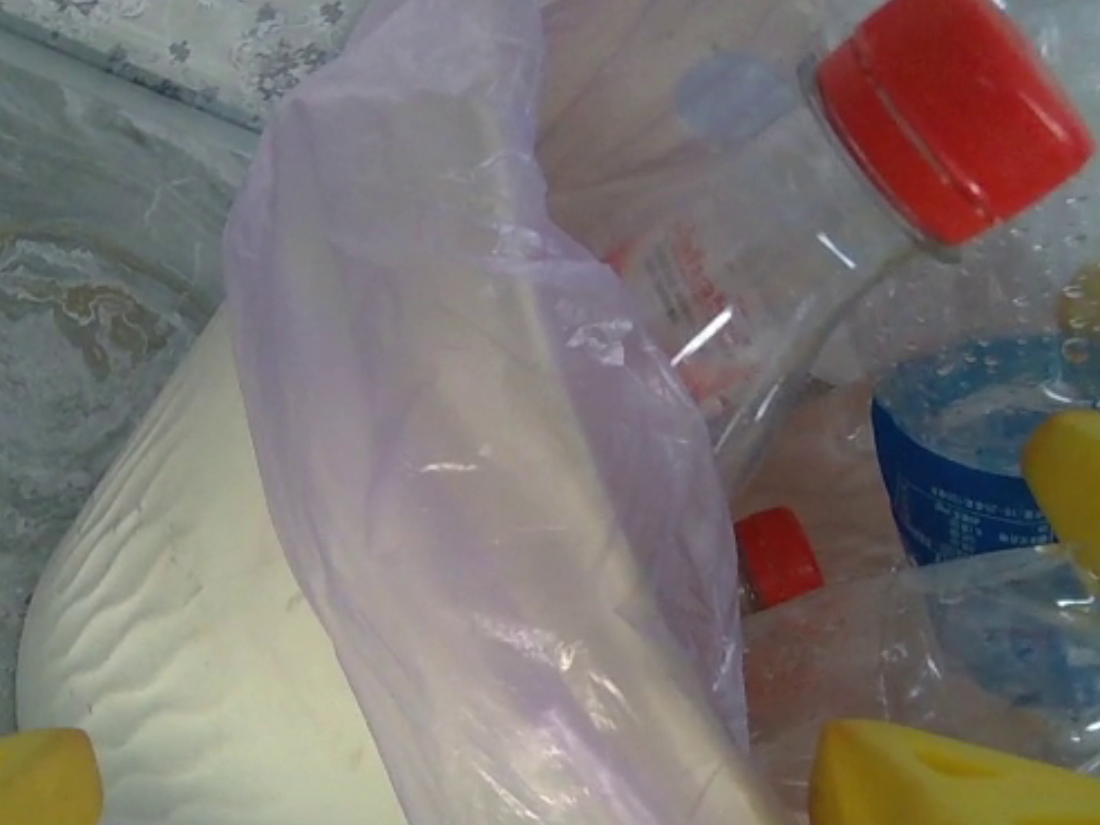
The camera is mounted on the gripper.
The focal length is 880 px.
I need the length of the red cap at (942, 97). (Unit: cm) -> 2.8 cm.
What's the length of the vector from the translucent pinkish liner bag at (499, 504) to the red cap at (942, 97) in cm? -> 6.7 cm.
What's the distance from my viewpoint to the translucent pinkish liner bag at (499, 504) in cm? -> 8.6 cm.
